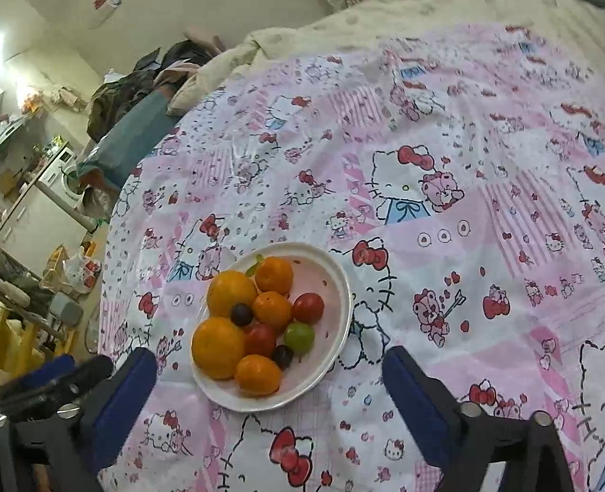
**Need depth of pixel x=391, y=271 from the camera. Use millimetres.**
274

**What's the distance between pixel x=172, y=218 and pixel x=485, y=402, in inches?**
21.5

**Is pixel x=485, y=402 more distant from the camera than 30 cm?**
no

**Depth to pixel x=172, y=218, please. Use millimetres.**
512

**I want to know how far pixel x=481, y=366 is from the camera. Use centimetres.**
19.4

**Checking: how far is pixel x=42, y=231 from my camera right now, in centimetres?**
174.8

